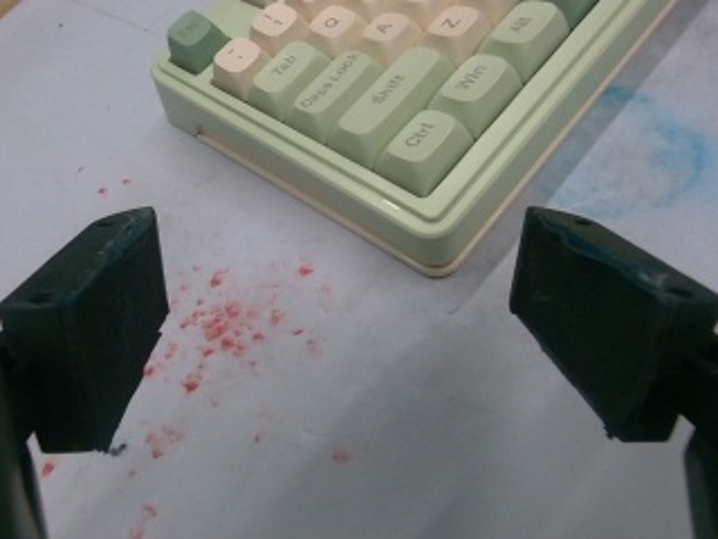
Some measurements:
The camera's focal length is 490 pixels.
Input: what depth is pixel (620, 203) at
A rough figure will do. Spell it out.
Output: One hundred forty-one millimetres.
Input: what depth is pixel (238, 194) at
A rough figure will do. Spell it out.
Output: One hundred eighty millimetres.
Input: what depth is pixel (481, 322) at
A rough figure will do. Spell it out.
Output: One hundred thirty-four millimetres.
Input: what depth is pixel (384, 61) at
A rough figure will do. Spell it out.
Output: One hundred fifty-three millimetres.
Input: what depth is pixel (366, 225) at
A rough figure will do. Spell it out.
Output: One hundred forty-six millimetres.
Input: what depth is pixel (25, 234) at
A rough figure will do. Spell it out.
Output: Two hundred millimetres.
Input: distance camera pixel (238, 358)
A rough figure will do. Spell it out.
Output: One hundred forty-six millimetres.
